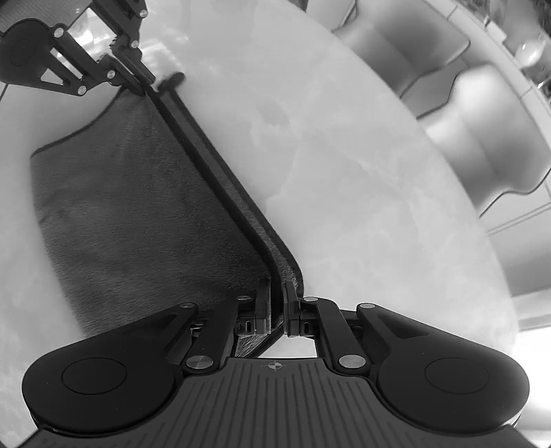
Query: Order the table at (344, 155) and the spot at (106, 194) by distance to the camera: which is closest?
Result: the spot at (106, 194)
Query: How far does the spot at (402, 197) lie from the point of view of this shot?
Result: approximately 314 mm
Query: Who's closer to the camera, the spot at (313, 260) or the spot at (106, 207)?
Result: the spot at (106, 207)
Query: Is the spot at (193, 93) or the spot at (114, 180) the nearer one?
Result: the spot at (114, 180)
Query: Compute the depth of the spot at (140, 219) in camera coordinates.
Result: approximately 202 mm
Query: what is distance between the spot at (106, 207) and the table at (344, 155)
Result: approximately 275 mm
